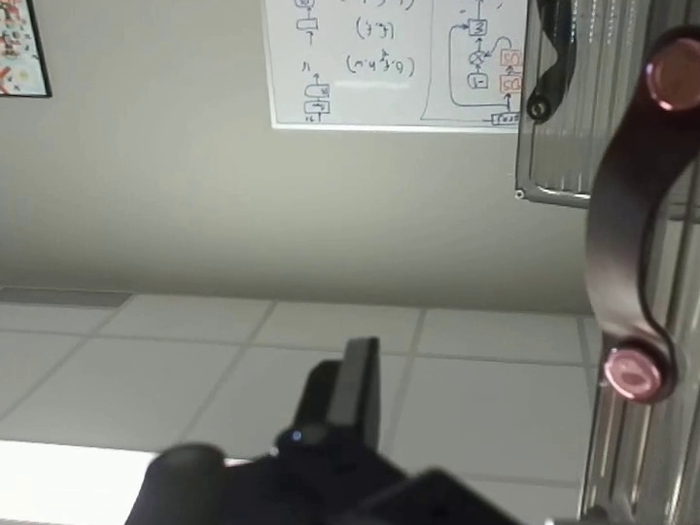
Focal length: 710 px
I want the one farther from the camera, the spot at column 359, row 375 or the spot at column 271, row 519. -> spot at column 359, row 375
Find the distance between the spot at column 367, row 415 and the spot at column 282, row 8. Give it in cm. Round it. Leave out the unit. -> 247
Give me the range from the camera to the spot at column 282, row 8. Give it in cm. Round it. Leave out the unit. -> 243
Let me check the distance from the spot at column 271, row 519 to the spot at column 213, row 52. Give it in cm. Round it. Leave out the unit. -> 259
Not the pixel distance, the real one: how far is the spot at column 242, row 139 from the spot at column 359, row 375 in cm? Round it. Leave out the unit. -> 259
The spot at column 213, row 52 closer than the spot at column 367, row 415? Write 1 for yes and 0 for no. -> 0
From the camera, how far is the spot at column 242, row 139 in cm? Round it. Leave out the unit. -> 265
